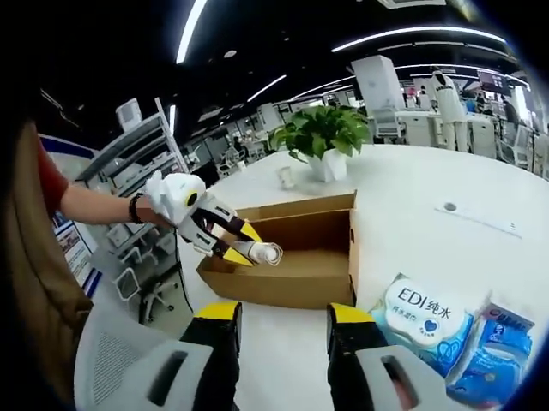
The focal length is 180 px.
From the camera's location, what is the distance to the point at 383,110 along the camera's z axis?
2.318 metres

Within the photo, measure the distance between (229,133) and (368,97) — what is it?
14.145ft

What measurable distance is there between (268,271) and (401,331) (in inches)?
11.70

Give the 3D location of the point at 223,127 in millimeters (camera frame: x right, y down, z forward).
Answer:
(-1895, -2945, 4884)

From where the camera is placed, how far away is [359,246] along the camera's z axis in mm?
353

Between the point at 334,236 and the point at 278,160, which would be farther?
the point at 278,160

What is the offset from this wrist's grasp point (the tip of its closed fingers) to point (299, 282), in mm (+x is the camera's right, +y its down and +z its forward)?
(10, 27, 105)

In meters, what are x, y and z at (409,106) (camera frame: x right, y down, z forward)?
(3.470, -3.186, 3.357)

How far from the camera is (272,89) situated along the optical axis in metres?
4.582

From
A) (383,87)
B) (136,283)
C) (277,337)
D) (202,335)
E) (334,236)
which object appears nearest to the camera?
(202,335)

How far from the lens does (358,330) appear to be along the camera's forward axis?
7.1 cm

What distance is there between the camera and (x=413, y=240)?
11.88 inches

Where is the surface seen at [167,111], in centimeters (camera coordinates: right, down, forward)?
(-265.7, -250.6, 293.1)

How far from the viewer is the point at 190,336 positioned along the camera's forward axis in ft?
0.209

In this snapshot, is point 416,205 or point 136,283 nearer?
point 416,205

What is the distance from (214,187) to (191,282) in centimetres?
113.6

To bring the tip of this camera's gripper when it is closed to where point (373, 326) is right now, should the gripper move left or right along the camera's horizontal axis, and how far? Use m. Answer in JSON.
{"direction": "right", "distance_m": 0.033}

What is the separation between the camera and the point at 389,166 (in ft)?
2.057

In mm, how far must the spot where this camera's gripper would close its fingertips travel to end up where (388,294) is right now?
132

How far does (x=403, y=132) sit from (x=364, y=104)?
8.117 ft

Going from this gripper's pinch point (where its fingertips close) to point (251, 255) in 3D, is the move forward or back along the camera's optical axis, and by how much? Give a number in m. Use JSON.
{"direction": "forward", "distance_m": 0.128}

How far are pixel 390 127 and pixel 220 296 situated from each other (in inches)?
130.12

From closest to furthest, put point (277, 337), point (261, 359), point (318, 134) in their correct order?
point (261, 359) < point (277, 337) < point (318, 134)

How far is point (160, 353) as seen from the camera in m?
0.044

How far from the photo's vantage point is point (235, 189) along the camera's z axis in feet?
3.560

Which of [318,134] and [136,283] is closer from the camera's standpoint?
[318,134]

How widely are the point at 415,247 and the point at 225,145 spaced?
578.4cm
